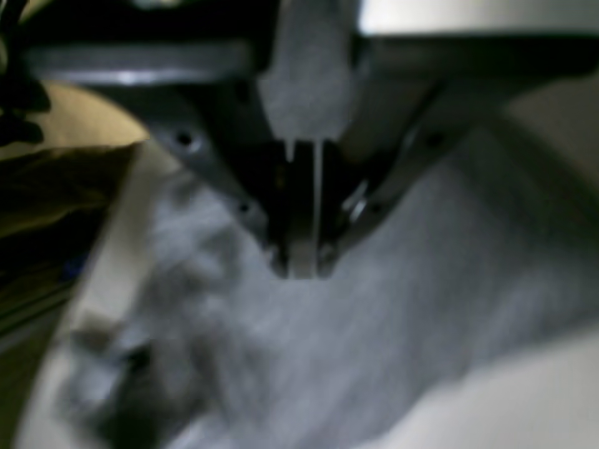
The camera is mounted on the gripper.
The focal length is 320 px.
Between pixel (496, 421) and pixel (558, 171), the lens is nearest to pixel (558, 171).
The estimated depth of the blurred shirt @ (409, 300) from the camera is 17 cm.
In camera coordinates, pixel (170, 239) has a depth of 25 cm.
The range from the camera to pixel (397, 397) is 18 cm.
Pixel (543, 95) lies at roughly 12 cm from the camera.
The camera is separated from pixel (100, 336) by 34 cm.
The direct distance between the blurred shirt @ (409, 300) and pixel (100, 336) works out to 32 cm.
